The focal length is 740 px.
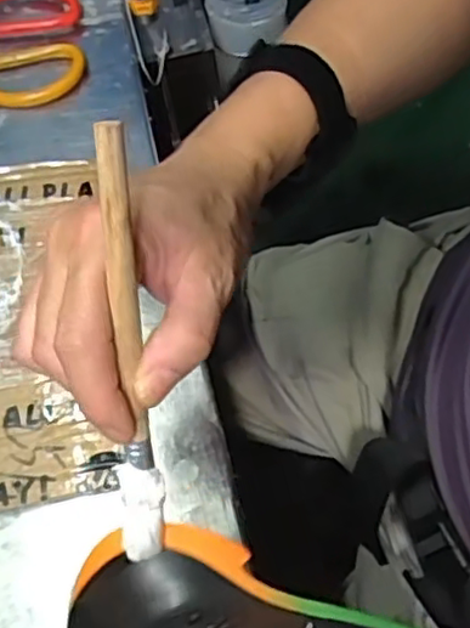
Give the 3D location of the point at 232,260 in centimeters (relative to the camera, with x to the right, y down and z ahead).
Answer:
(-0.1, -2.2, 31.1)

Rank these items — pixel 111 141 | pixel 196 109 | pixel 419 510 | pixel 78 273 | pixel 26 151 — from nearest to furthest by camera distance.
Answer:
pixel 111 141 < pixel 78 273 < pixel 419 510 < pixel 26 151 < pixel 196 109

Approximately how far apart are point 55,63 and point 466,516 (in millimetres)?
438

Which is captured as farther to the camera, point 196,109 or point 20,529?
point 196,109

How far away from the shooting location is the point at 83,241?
283 mm

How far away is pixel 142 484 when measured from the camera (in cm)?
31.2

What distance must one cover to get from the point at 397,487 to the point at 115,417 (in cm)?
21.5

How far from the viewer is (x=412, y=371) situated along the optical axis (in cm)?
46.2

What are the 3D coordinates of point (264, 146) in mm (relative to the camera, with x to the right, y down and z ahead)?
(14, -78, 344)

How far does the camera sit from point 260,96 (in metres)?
0.354

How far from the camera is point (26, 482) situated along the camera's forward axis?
43.7cm

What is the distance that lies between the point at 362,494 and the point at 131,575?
0.183 m

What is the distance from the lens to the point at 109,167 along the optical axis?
0.839 feet

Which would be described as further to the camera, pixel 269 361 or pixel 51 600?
pixel 269 361

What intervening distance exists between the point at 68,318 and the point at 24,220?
258 mm

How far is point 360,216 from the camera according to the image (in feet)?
4.791

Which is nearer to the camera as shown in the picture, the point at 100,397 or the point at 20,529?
the point at 100,397

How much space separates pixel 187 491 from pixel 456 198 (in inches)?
47.11

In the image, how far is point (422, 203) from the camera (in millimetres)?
1474

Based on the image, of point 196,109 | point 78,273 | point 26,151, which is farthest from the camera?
point 196,109

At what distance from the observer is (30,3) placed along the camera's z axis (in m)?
0.599

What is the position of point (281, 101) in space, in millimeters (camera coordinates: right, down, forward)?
(22, -102, 351)

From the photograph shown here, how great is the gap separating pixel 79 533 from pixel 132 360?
18.8 cm
